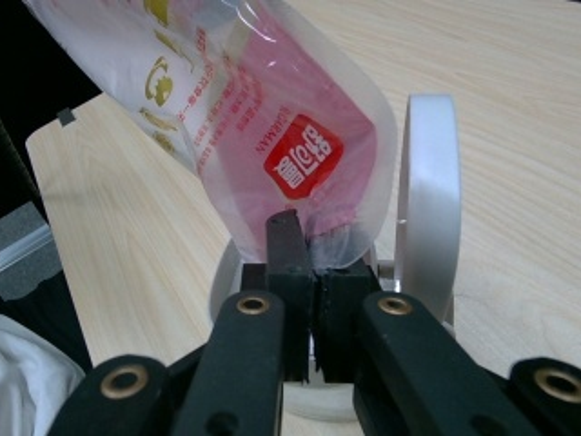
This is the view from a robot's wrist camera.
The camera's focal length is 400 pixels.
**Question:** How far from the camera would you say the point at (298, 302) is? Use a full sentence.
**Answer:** The z-distance from the camera to the point at (298, 302) is 78 mm.

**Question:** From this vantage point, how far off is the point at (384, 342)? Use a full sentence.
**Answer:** The point at (384, 342) is at a depth of 62 mm.

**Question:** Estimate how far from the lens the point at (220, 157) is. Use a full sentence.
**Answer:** Relative to the camera, the point at (220, 157) sits at a depth of 132 mm.

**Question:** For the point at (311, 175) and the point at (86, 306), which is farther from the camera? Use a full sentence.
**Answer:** Measured from the camera, the farther of the point at (311, 175) and the point at (86, 306) is the point at (86, 306).

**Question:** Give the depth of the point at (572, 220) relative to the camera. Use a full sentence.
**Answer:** The point at (572, 220) appears at a camera distance of 282 mm.

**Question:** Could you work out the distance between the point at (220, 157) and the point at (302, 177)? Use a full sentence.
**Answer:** The point at (302, 177) lies at a distance from the point at (220, 157) of about 31 mm.

